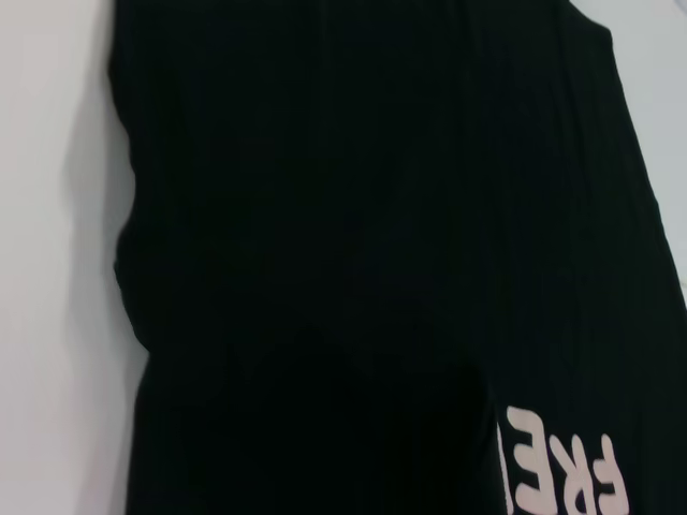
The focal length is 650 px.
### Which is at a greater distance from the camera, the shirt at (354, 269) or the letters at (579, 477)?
letters

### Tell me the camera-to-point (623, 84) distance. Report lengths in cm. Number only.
68.7

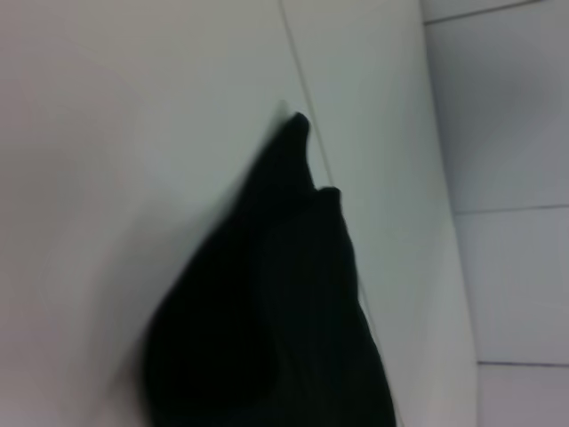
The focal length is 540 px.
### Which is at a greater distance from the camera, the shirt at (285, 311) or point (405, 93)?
point (405, 93)

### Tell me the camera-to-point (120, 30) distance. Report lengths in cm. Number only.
19.0

